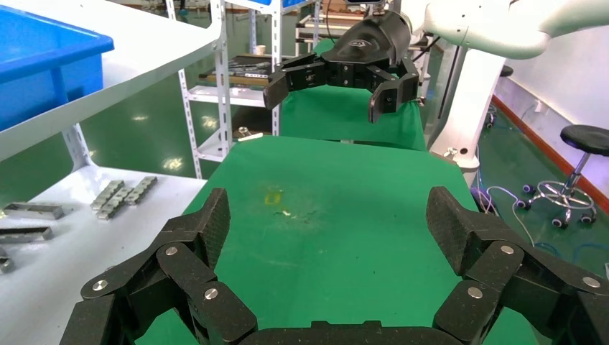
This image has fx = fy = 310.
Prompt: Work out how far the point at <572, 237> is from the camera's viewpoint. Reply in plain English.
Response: 1.981 m, roughly.

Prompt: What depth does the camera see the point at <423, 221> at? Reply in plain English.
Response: Looks like 0.623 m.

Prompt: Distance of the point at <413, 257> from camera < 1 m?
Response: Yes

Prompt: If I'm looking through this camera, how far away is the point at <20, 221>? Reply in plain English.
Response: Roughly 0.719 m.

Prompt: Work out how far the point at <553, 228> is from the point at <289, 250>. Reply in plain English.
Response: They're about 2.250 m apart.

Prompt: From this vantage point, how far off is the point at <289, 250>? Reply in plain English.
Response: The camera is 0.539 m from the point at <289, 250>.

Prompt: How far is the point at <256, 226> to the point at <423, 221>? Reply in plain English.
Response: Around 0.329 m, point to point.

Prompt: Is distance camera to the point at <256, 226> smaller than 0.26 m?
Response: No

